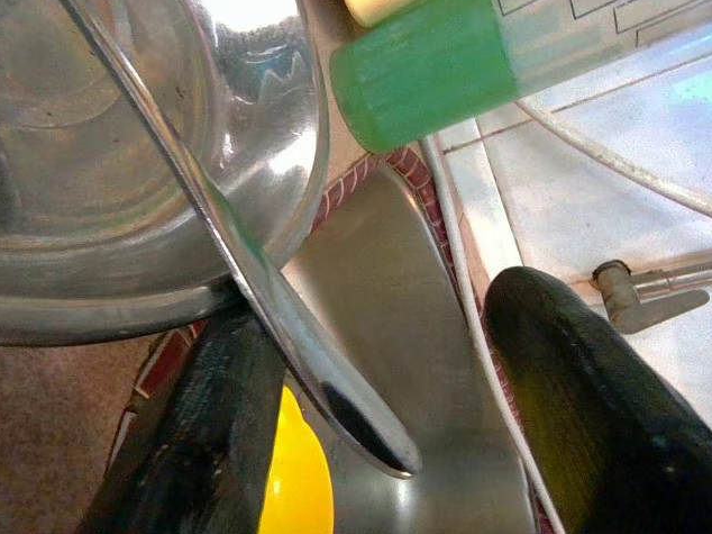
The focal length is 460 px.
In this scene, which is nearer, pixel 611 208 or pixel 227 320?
pixel 227 320

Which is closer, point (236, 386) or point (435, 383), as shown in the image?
point (236, 386)

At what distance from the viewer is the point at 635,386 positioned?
0.207 ft

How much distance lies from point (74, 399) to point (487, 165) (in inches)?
14.51

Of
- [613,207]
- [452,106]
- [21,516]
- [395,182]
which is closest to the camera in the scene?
[21,516]

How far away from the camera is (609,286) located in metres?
0.39

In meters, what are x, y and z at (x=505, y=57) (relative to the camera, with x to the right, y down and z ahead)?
(0.065, -0.091, 0.196)

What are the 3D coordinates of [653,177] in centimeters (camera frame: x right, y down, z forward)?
(22.9, -6.9, 34.7)

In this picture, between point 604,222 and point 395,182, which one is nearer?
point 395,182

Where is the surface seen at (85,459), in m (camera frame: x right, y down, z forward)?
(-0.061, 0.043, 0.102)

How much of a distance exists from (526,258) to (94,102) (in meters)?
0.39

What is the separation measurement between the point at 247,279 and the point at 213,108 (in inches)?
3.09

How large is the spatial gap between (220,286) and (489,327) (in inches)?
2.36

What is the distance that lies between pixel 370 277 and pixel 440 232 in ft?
0.23

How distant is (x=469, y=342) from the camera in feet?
1.27

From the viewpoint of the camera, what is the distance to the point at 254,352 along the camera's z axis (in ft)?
0.24

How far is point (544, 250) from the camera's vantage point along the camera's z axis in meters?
0.42

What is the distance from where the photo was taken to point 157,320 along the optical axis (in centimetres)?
7.2

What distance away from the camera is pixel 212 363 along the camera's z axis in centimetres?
6.8

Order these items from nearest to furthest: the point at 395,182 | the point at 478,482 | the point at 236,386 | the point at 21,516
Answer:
the point at 236,386, the point at 21,516, the point at 395,182, the point at 478,482

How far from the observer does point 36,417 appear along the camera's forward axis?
0.10m

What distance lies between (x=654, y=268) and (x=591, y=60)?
10.87 inches

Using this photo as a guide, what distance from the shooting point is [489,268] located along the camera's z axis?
44.4cm
